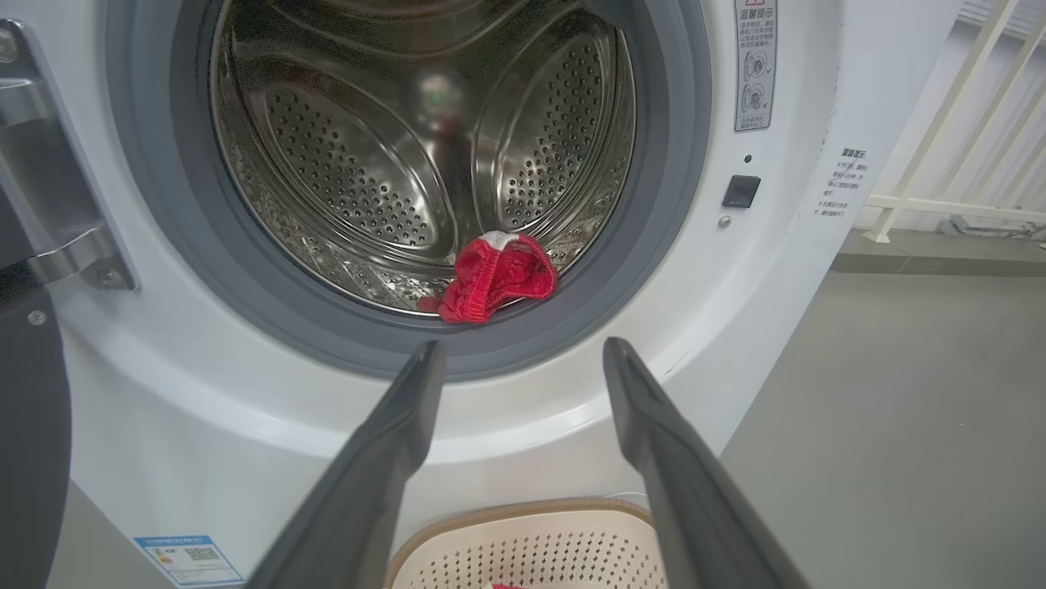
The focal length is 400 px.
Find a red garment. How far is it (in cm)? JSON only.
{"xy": [494, 279], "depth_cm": 35.0}
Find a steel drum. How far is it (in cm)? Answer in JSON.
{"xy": [368, 163], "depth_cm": 55.3}
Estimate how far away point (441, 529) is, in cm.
38.6
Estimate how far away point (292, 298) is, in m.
0.279
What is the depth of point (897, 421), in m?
0.770
